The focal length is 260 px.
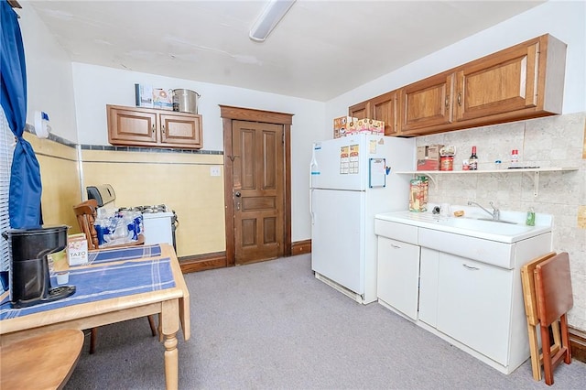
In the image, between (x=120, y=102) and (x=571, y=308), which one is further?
(x=120, y=102)

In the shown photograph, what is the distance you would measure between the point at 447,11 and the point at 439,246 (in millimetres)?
1826

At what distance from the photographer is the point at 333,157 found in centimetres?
288

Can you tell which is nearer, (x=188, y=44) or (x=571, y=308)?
(x=571, y=308)

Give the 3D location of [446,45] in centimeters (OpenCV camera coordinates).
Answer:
(149, -146, 257)

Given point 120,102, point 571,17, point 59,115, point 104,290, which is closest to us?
point 104,290

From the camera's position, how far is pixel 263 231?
158 inches

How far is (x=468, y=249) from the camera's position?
1.84 metres

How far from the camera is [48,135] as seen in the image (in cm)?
195

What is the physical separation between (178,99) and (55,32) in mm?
1152

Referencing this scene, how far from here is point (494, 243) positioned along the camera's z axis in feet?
5.58

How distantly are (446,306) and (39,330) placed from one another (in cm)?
241

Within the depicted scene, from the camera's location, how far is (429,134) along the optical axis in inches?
107

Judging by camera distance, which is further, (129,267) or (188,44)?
(188,44)

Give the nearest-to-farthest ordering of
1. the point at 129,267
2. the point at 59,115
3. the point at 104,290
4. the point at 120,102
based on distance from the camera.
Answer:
the point at 104,290, the point at 129,267, the point at 59,115, the point at 120,102

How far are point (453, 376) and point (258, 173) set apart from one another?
3.10 metres

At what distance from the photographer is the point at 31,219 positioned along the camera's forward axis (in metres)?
1.55

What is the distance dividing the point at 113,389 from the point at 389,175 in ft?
9.00

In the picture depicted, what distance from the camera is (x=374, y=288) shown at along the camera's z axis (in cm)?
269

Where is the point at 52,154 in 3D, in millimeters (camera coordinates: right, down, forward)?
(-1946, -330, 2133)

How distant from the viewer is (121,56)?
2.78m

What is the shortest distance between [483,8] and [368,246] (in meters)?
2.15

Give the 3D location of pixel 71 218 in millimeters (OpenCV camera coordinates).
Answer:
(-2087, 220, 2486)
